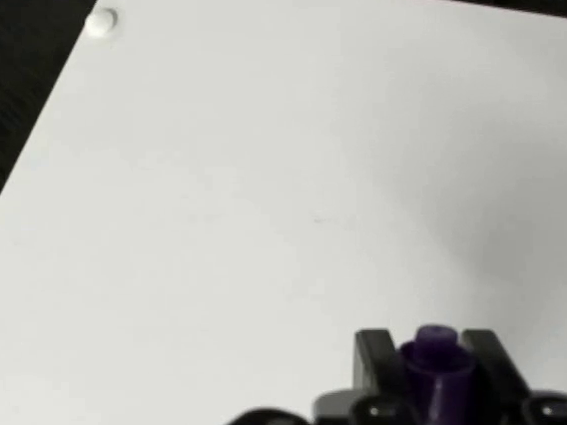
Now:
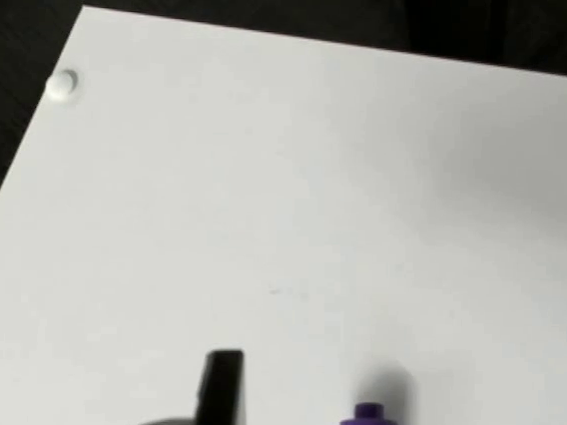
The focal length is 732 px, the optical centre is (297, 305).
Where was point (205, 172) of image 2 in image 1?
[248, 107]
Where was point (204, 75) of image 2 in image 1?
[246, 16]
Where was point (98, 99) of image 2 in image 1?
[139, 36]
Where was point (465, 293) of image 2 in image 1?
[509, 223]
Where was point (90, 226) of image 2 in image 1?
[131, 158]
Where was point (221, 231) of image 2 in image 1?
[264, 163]
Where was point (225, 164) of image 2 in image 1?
[268, 100]
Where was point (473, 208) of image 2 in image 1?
[516, 143]
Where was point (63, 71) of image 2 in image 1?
[103, 9]
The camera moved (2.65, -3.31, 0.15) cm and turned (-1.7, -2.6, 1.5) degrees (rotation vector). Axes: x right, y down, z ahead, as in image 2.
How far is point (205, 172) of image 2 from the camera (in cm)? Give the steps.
In image 1: (248, 107)
Lens distortion: small
Corrected for the turn = (248, 107) rotated by (1.7, 2.6, -1.5) degrees = (276, 85)
Disparity in y = 85 - 172 = -87 px
Pixels from centre = 85 - 305 = -220 px
Depth = (focal length * move down - pixels from centre * move ahead) / disparity = (732 * (-3.31) - (-220) * 0.15) / (-87) = (-2422.92 - (-33)) / (-87) = -2389.92 / (-87) = 27.5 cm
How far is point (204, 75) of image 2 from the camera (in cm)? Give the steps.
In image 1: (246, 16)
Lens distortion: small
Corrected for the turn = (246, 16) rotated by (1.7, 2.6, -1.5) degrees = (271, -8)
Disparity in y = -8 - 75 = -83 px
Pixels from centre = -8 - 305 = -313 px
Depth = (focal length * move down - pixels from centre * move ahead) / disparity = (732 * (-3.31) - (-313) * 0.15) / (-83) = (-2422.92 - (-46.95)) / (-83) = -2375.97 / (-83) = 28.6 cm
